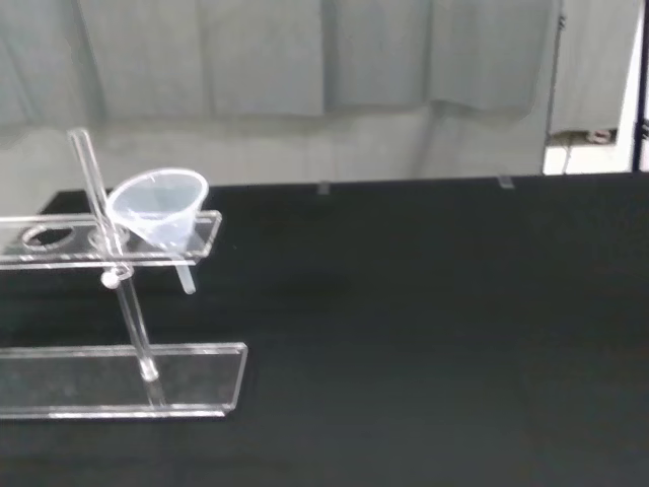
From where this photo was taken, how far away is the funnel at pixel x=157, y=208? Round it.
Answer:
0.6 m.
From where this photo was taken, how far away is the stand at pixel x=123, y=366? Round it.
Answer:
0.7 m.
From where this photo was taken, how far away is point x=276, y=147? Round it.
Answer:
1.5 m.
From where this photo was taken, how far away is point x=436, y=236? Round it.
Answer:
0.9 m.
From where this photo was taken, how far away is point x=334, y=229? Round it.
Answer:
0.9 m.
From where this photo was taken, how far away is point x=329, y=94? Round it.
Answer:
1.3 m.
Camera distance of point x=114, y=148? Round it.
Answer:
1.5 m.
